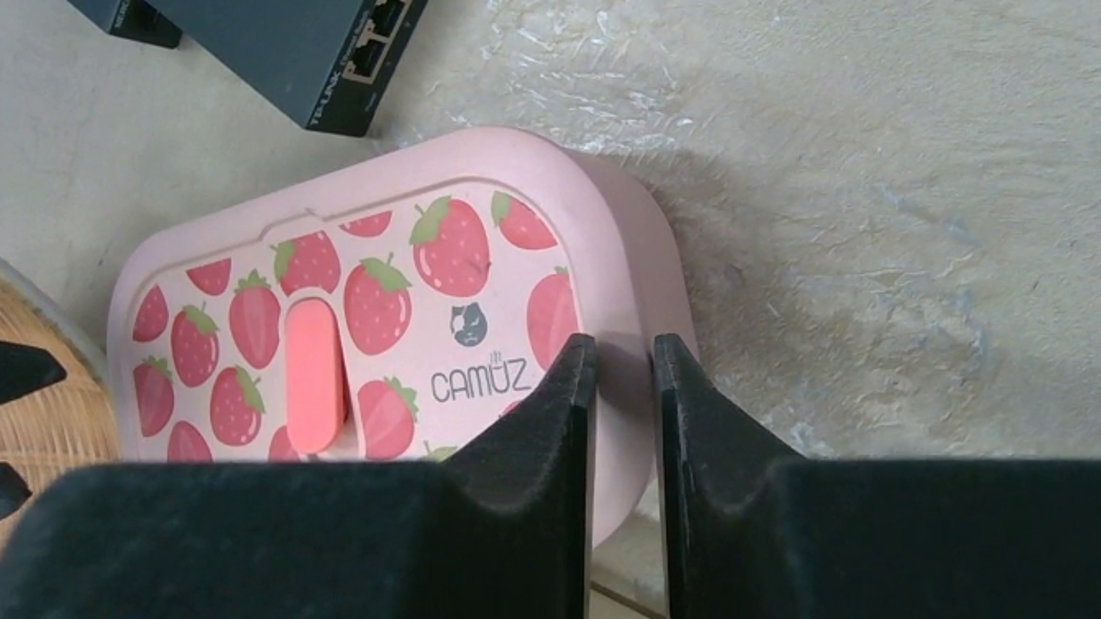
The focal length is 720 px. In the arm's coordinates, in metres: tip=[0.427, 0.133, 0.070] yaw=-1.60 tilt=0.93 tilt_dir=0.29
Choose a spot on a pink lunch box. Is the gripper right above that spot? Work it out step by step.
Pink lunch box: pixel (345, 319)
Spot straight below the gripper: (707, 343)
Gap right in the image ≈ -0.080 m
Gap up in the image ≈ 0.008 m
Image right, in the arm's axes = (cos(yaw), sin(yaw)) = (cos(-1.60), sin(-1.60)) = (-0.029, -1.000)
Image up, in the arm's axes = (-sin(yaw), cos(yaw)) = (1.000, -0.029)
Move = gap right · image right + gap up · image up = -0.080 · (-0.029, -1.000) + 0.008 · (1.000, -0.029) = (0.010, 0.080) m
New position = tip + move = (0.427, 0.133) + (0.010, 0.080) = (0.437, 0.213) m
Distance to move = √(0.010² + 0.080²) = 0.081 m
Lined up (within 0.02 m)? 0.081 ≥ 0.02, so no
